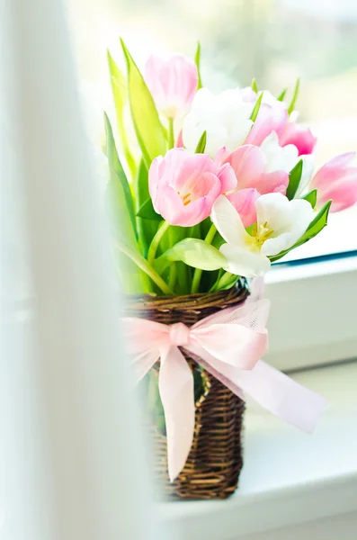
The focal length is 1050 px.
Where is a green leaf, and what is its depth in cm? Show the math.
Location: (122, 234)
Edges: (108, 140), (135, 293)
Size in pixels = √((135 - 108)² + (293 - 140)²) = 155 px
Actual size ≈ 14.4 cm
Distance from the camera = focal length × actual size / size in pixels = 1050 × 14.4 / 155 = 97.5 cm
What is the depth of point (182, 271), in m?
1.024
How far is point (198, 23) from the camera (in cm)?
126.0
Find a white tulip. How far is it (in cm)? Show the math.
Location: (264, 234)
Edges: (220, 251), (311, 207)
Size in pixels = √((311 - 220)² + (251 - 207)²) = 101 px
Actual size ≈ 8.9 cm
Distance from the camera = focal length × actual size / size in pixels = 1050 × 8.9 / 101 = 92.5 cm
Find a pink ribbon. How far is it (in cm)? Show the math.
Location: (220, 359)
Edges: (129, 350), (323, 399)
Size in pixels = √((323 - 129)² + (399 - 350)²) = 200 px
Actual size ≈ 19.2 cm
Distance from the camera = focal length × actual size / size in pixels = 1050 × 19.2 / 200 = 100.8 cm
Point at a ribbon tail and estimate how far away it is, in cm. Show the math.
Location: (176, 407)
Edges: (174, 347), (178, 473)
Size in pixels = √((178 - 174)² + (473 - 347)²) = 126 px
Actual size ≈ 12.1 cm
Distance from the camera = focal length × actual size / size in pixels = 1050 × 12.1 / 126 = 100.8 cm
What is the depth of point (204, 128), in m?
0.960
